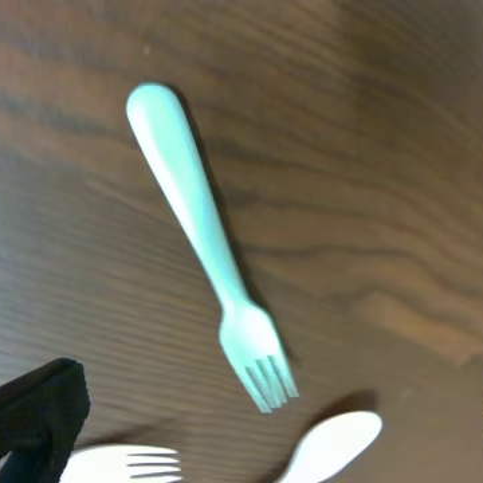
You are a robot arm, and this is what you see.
Is pulling the white utensil handle near 156,112 to the right in the photo a way to move it away from the spoon near 340,436?
a. no b. yes
Answer:
a
Wiping the photo from its right edge toward its left edge, which gets reached sooner, the fork near 251,344 or the spoon near 340,436?
a. the spoon b. the fork
Answer:
a
If you packed items into a bag while scanning the picture left to right, would the white utensil handle near 156,112 go in after the fork near 251,344?
a. yes b. no
Answer:
b
